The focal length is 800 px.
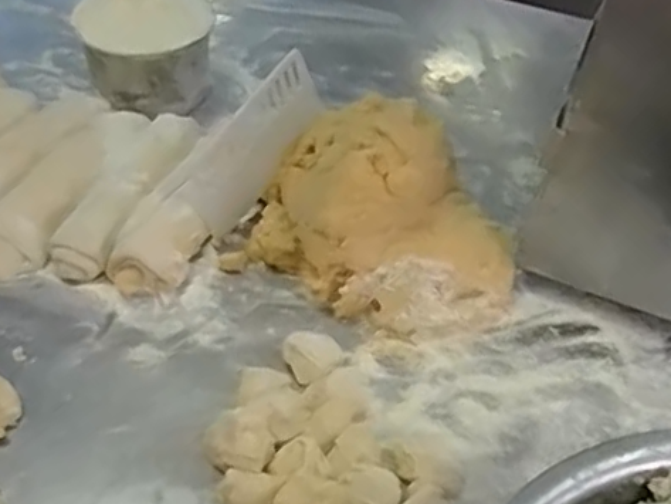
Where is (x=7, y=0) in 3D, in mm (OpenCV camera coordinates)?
(-443, -339, 1053)

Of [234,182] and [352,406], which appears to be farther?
[234,182]

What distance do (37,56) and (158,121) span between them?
1.058ft

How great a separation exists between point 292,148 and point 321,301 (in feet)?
0.529

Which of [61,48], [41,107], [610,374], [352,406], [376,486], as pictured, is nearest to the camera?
[376,486]

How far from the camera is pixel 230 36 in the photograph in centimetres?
106.4

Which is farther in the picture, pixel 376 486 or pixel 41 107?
pixel 41 107

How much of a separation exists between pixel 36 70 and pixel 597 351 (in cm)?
70.6

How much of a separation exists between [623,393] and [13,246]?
0.541 metres

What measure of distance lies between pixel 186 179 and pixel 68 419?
9.92 inches

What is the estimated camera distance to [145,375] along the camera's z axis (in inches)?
25.33

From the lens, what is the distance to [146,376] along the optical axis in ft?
2.108

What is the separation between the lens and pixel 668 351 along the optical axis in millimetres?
707

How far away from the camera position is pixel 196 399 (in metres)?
0.623

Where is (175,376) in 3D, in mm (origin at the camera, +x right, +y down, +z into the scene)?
(-132, 102, 643)

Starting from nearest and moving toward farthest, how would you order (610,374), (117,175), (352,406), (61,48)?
(352,406), (610,374), (117,175), (61,48)

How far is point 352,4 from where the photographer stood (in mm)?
1155

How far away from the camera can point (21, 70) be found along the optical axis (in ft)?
3.122

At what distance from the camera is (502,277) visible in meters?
0.709

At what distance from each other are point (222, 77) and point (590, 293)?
509mm

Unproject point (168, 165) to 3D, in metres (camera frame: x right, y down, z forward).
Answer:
(-0.159, -0.082, 0.748)

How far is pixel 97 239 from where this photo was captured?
69.4cm

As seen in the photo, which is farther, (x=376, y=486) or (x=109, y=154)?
(x=109, y=154)
